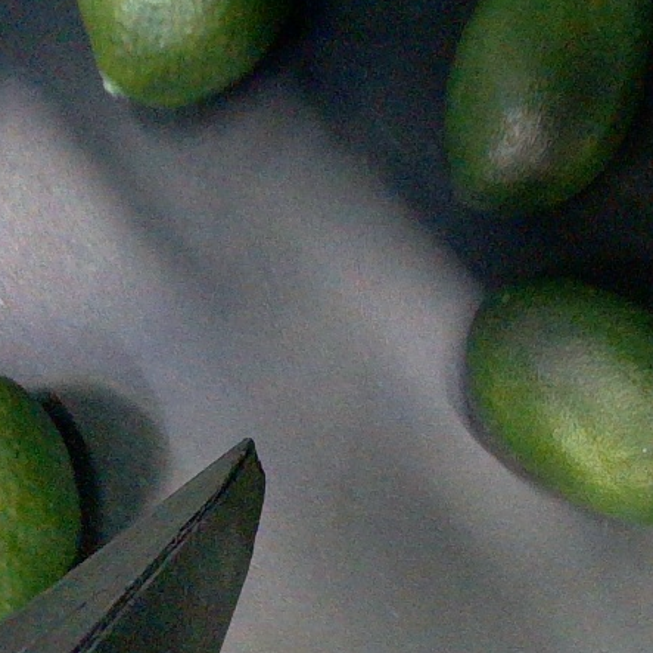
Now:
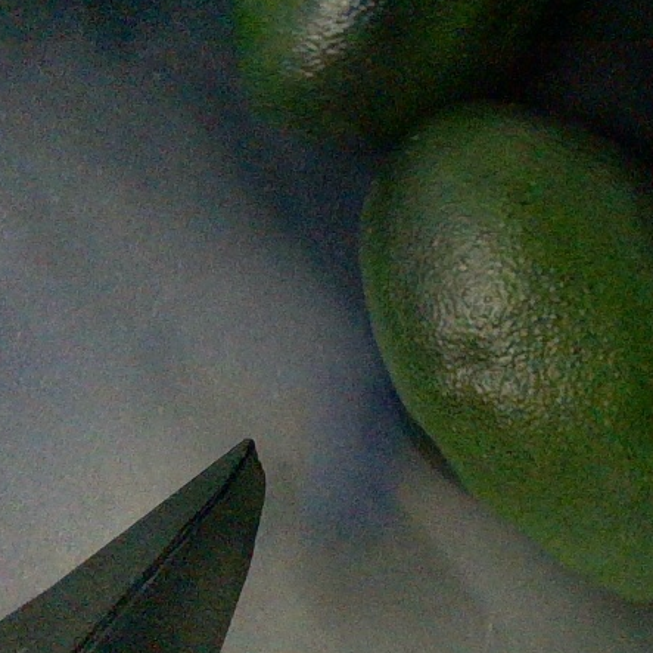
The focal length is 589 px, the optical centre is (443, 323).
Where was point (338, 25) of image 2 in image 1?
[520, 146]
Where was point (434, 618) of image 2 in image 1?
[577, 511]
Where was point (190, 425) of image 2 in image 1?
[408, 392]
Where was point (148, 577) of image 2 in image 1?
on the gripper
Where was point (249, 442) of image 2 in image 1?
on the gripper
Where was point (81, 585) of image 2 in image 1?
on the gripper
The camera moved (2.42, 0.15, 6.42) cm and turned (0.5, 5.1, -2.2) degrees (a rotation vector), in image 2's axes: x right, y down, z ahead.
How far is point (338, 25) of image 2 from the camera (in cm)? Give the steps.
Match in image 1: (520, 146)
Lens distortion: small
Corrected for the turn = (520, 146) rotated by (-0.5, -5.1, 2.2) degrees = (474, 155)
Shift in x = 474 - 338 = 136 px
Pixels from centre = 474 - 443 = 31 px
Depth = (focal length * move right - pixels from centre * move ahead) / shift = (589 * 2.42 - 31 * 6.42) / 136 = (1425.38 - 199.02) / 136 = 1226.36 / 136 = 9.0 cm
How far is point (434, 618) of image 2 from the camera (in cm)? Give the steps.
Match in image 1: (577, 511)
Lens distortion: small
Corrected for the turn = (577, 511) rotated by (-0.5, -5.1, 2.2) degrees = (516, 518)
Shift in y = 518 - 618 = -100 px
Pixels from centre = 518 - 323 = 195 px
Depth = (focal length * move down - pixels from centre * move ahead) / shift = (589 * 0.15 - 195 * 6.42) / (-100) = (88.35 - 1251.9) / (-100) = -1163.55 / (-100) = 11.6 cm
